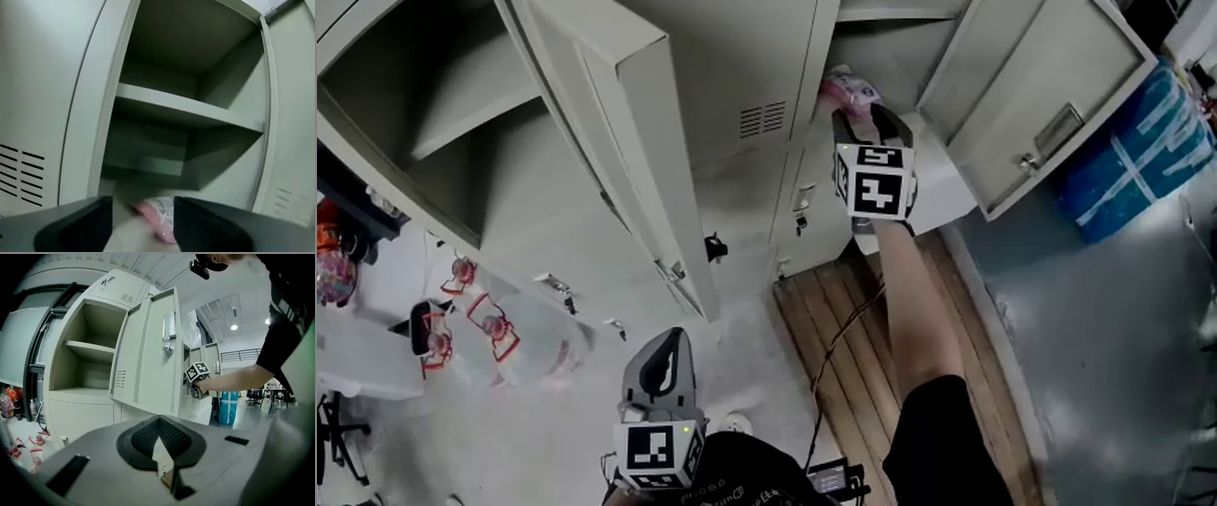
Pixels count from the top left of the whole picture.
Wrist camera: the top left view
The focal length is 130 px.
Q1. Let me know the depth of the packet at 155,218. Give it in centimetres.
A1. roughly 17.9 centimetres

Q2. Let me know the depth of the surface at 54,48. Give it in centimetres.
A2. roughly 11.1 centimetres

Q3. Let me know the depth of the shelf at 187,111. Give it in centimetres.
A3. roughly 20.4 centimetres

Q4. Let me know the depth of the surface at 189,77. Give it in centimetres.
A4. roughly 60.3 centimetres

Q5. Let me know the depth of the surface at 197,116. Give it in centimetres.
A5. roughly 22.7 centimetres

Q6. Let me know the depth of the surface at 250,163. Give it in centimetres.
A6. roughly 25.3 centimetres

